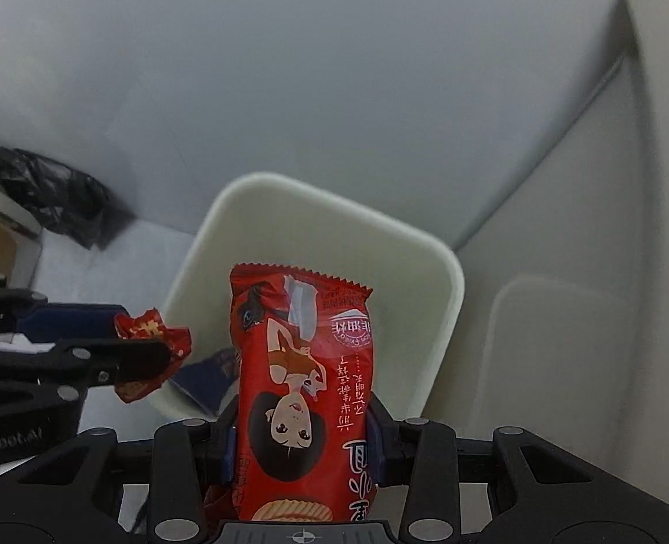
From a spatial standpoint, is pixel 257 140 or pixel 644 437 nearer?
pixel 644 437

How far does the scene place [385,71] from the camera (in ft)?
0.73

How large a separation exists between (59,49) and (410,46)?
0.26 metres

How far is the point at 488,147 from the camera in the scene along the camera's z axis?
0.844 ft

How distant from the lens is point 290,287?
0.391 ft

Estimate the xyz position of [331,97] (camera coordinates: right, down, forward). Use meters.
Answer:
(-0.001, -0.110, 0.258)

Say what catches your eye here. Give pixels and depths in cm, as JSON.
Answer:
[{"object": "snack packet", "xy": [304, 392], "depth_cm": 10.2}]

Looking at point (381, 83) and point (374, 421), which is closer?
point (374, 421)

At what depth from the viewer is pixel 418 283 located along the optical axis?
366 mm

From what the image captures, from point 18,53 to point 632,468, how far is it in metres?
0.45

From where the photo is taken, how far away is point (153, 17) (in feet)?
0.70

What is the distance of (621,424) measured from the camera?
0.345 ft

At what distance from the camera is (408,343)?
0.36 metres

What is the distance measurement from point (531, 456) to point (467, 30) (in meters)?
0.18

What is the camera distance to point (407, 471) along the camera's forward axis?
0.299 ft

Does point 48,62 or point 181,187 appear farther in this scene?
point 181,187

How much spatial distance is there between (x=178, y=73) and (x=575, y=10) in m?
0.24

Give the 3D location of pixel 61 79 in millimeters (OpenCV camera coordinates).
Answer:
(-226, -169, 289)
